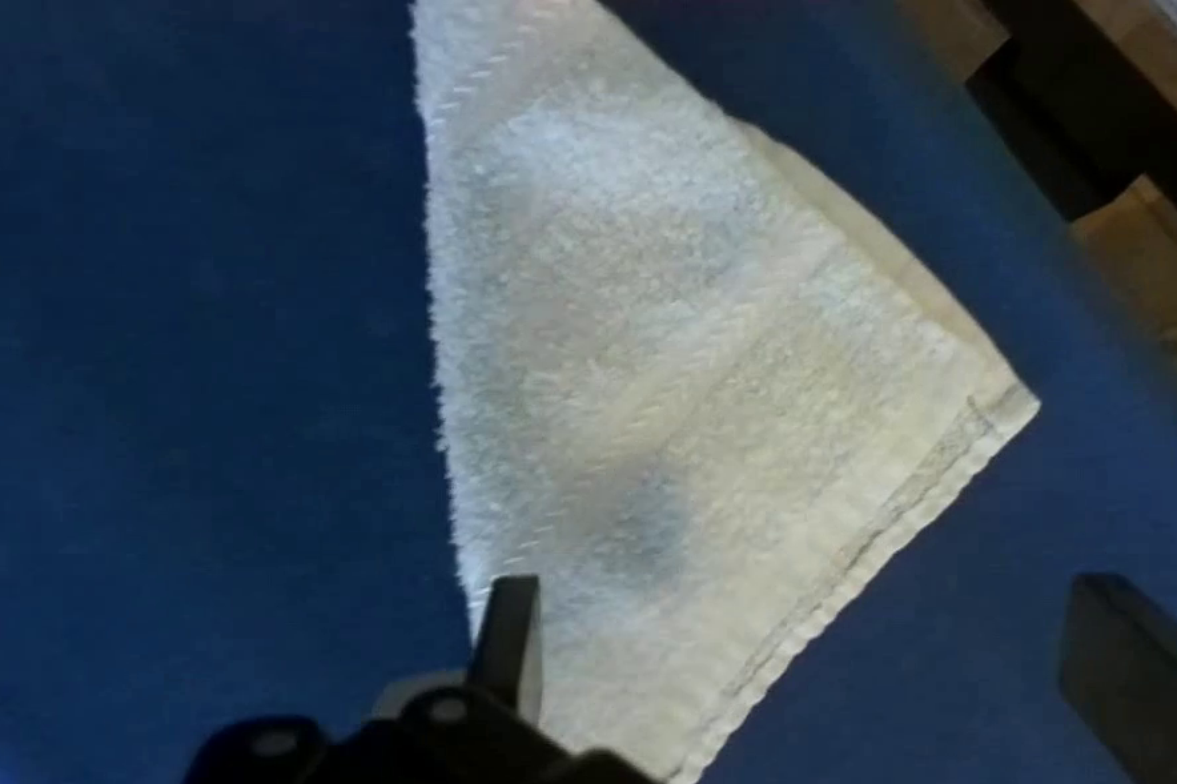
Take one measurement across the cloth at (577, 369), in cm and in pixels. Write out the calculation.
Real size ≈ 13.6 cm
Opposite edges: (452, 505), (781, 148)
Apparent size = √((781 - 452)² + (505 - 148)²) = 485 px
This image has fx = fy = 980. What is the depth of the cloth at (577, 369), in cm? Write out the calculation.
Distance = focal length · real size / apparent size = 980 · 13.6 / 485 = 27.5 cm
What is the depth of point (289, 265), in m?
0.267
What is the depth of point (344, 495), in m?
0.270
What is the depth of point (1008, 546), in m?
0.285
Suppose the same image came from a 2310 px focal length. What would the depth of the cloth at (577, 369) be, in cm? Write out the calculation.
Distance = focal length · real size / apparent size = 2310 · 13.6 / 485 = 64.8 cm
